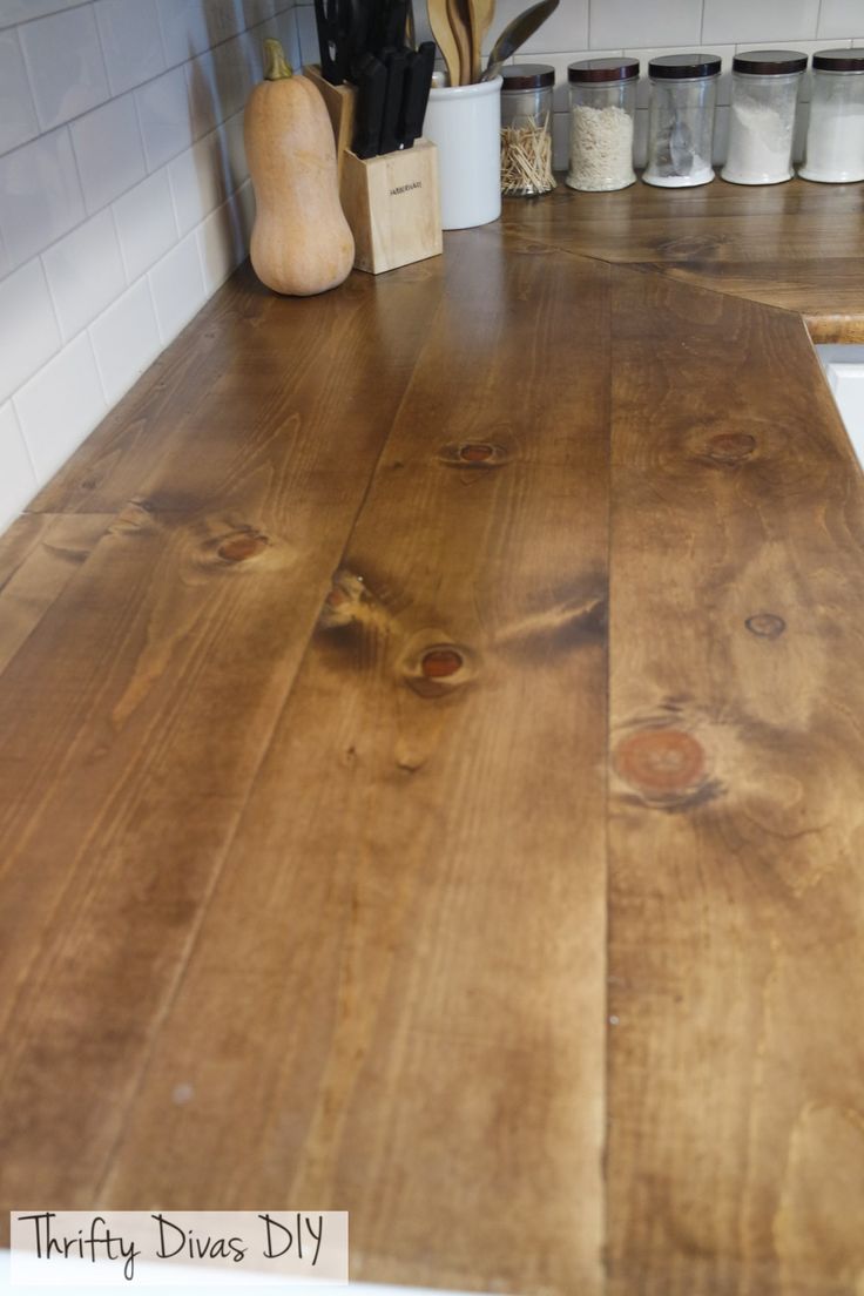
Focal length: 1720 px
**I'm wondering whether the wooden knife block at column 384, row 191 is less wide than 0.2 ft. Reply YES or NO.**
NO

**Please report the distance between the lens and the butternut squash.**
The butternut squash lies at roughly 5.7 ft from the camera.

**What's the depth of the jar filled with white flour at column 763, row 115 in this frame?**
The distance from the camera to the jar filled with white flour at column 763, row 115 is 6.7 ft.

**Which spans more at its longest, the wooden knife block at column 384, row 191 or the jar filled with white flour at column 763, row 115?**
In the comparison of the wooden knife block at column 384, row 191 and the jar filled with white flour at column 763, row 115, the larger is the wooden knife block.

